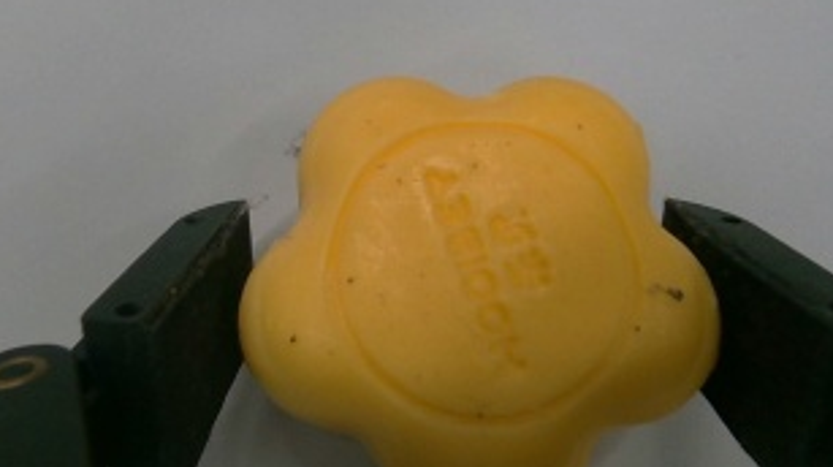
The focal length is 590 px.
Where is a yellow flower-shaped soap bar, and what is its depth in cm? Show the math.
Position in the image: (478, 305)
Endpoints: (310, 420), (641, 139)
Apparent span = √((641 − 310)² + (420 − 139)²) = 434 px
True span ≈ 5.8 cm
Depth = focal length × true span / apparent span = 590 × 5.8 / 434 = 7.9 cm
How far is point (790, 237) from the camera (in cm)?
11.2
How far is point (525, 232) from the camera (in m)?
0.075
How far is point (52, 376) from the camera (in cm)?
6.3
